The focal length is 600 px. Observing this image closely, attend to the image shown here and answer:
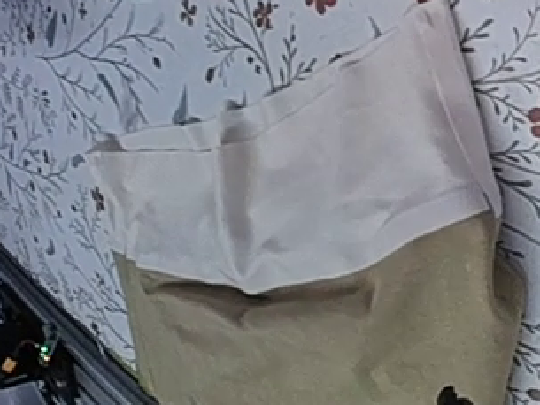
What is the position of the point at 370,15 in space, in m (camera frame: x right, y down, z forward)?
(0.037, -0.069, 0.214)

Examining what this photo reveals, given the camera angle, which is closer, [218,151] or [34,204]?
[218,151]

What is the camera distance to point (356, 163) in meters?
0.23

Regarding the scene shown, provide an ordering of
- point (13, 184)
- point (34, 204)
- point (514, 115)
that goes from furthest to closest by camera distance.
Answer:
point (13, 184), point (34, 204), point (514, 115)

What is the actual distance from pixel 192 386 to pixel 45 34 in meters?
0.29

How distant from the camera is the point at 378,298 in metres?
0.22

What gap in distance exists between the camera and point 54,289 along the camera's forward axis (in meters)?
0.55

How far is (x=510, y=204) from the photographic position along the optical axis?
7.52 inches

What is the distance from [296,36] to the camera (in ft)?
0.80

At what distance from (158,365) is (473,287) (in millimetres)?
266

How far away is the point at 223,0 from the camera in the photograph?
27.4cm

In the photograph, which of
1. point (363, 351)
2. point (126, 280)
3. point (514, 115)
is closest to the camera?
point (514, 115)

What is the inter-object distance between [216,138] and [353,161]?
3.47 inches

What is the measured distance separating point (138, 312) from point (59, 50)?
201mm

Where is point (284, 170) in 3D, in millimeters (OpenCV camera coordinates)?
(6, -14, 268)

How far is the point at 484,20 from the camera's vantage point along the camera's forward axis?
181 millimetres

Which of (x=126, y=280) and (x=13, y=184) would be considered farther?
(x=13, y=184)

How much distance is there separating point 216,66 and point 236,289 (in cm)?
11.3

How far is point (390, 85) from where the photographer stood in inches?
8.39

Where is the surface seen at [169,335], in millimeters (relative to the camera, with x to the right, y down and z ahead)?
(-61, 81, 361)

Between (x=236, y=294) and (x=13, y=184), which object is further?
(x=13, y=184)

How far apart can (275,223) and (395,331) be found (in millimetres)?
81

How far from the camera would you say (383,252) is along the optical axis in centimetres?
21.5
